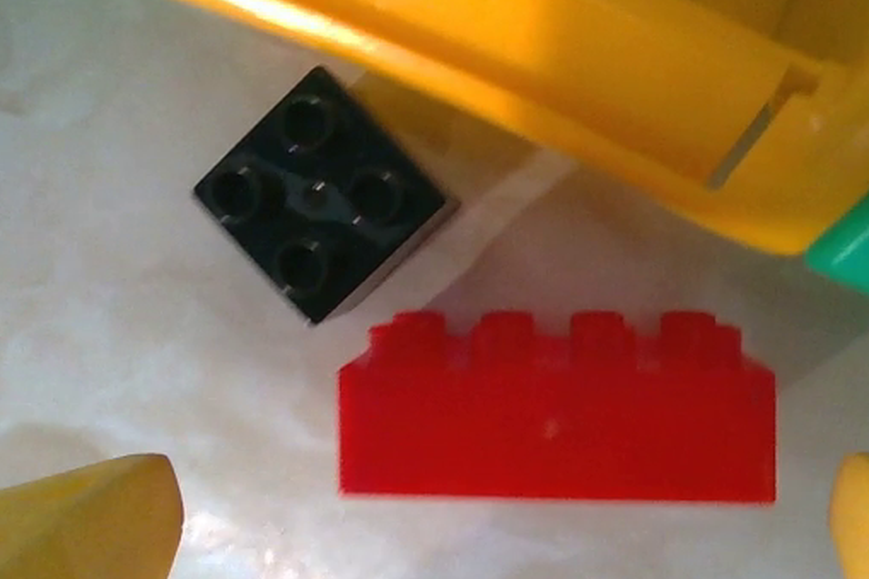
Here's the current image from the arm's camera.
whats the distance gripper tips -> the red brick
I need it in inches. approximately 0.5 inches
